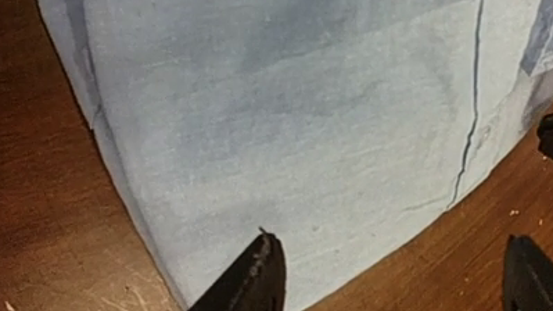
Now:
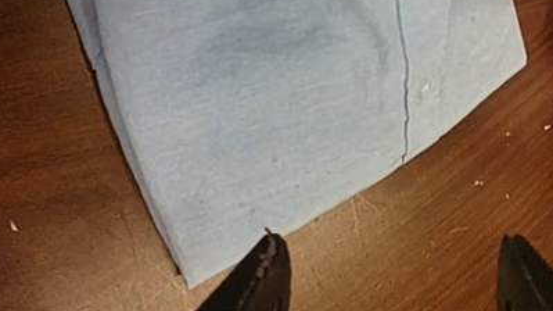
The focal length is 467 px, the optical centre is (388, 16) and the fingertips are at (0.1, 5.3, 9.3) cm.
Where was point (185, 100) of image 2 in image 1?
[211, 172]
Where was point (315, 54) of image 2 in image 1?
[373, 115]
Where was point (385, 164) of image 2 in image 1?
[432, 215]
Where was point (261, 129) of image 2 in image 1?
[301, 198]
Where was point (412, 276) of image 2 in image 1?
out of view
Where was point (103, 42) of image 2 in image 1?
[103, 99]
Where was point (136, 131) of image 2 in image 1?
[150, 206]
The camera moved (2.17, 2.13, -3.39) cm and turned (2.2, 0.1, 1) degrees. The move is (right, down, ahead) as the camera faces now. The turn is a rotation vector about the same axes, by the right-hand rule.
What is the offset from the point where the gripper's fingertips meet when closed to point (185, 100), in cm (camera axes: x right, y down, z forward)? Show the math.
Match in image 1: (211, 172)
Lens distortion: large, but it mostly cancels out here
With the camera's turn undone = (211, 172) rotated by (-2.2, -0.1, -1) degrees = (211, 195)
Disparity in y = 195 - 100 = 95 px
Pixels from centre = 195 - 16 = 179 px
Depth = (focal length * move down - pixels from centre * move ahead) / disparity = (467 * 2.13 - 179 * (-3.39)) / 95 = (994.71 - (-606.81)) / 95 = 1601.52 / 95 = 16.9 cm
Right of the camera: about -7.9 cm
Down from the camera: about 3.2 cm
Offset = (right, down, depth) - fingertips = (-7.9, 3.2, 16.9) - (0.1, 5.3, 9.3) = (-8.0, -2.1, 7.6) cm
Between the fingers? no
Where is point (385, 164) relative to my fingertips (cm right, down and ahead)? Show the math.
Match in image 1: (432, 215)
Lens distortion: too large to triangulate
Estimated depth: about 22.6 cm
Right of the camera: about -0.1 cm
Down from the camera: about 7.4 cm
Offset = (right, down, depth) - fingertips = (-0.1, 7.4, 22.6) - (0.1, 5.3, 9.3) = (-0.2, 2.1, 13.3) cm
Between the fingers? no
